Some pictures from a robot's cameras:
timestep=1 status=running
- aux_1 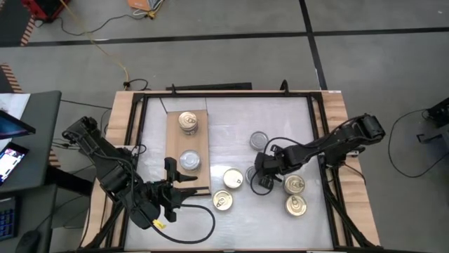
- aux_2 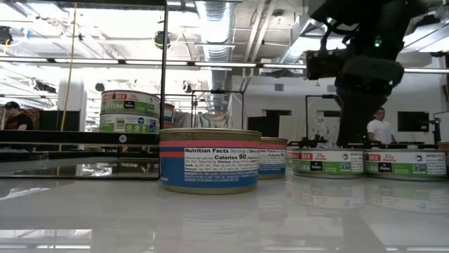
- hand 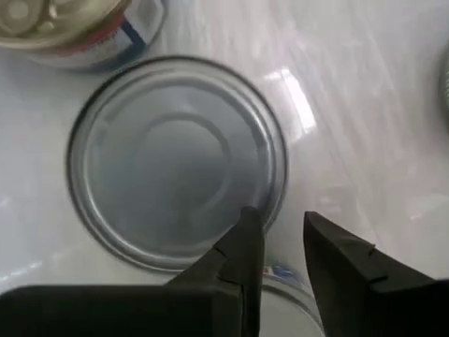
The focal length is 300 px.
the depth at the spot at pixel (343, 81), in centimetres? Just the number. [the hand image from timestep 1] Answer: 14.5
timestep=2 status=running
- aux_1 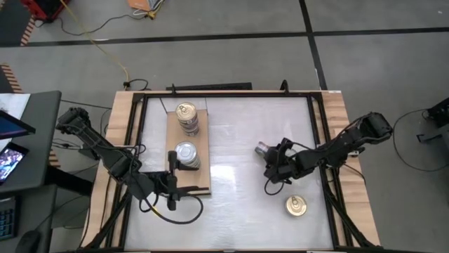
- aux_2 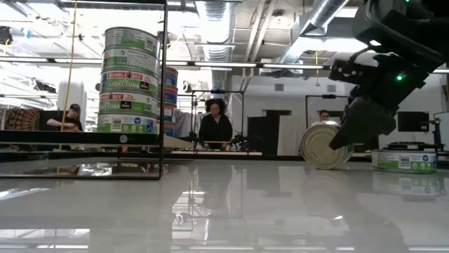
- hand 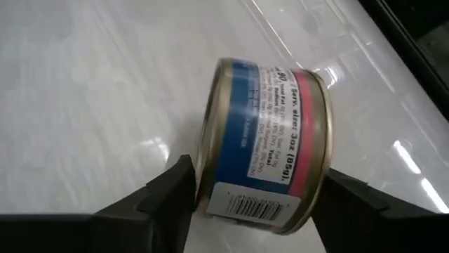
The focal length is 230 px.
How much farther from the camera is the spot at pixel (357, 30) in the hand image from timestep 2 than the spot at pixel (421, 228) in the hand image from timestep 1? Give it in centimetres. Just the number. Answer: 17.0
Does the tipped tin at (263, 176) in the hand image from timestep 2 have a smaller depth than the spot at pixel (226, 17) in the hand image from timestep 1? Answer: Yes
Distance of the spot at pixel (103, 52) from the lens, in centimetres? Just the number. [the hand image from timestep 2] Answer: 16.4
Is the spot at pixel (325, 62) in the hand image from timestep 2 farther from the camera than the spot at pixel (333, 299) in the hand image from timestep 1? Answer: Yes
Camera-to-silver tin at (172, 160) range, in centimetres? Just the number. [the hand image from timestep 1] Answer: 14.4
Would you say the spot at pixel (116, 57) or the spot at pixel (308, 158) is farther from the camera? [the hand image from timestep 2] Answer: spot at pixel (116, 57)
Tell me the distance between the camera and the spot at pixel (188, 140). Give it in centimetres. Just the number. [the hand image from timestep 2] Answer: 16.3
